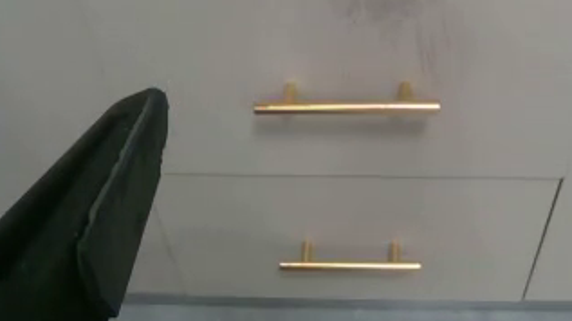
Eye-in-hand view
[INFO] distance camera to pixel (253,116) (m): 0.53
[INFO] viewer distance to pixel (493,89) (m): 0.48
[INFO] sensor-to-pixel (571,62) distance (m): 0.45
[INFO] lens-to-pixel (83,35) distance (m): 0.48
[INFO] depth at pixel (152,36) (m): 0.47
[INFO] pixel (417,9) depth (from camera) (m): 0.43
